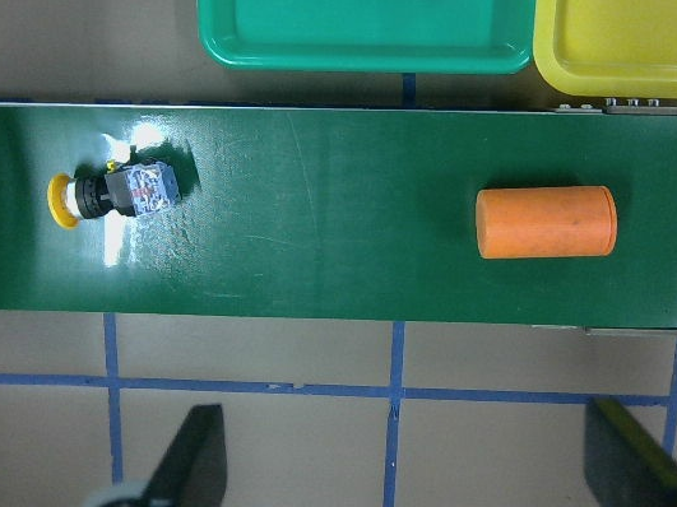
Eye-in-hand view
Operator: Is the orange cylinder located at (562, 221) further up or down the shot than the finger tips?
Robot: In the shot, the orange cylinder located at (562, 221) appears further up.
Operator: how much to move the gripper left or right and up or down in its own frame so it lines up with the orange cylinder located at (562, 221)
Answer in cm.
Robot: Shift 12.0 cm to the right and 2.0 cm up.
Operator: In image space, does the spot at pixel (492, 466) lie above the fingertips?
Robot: No.
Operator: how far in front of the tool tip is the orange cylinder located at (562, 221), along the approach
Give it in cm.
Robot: Approximately 22.6 cm.
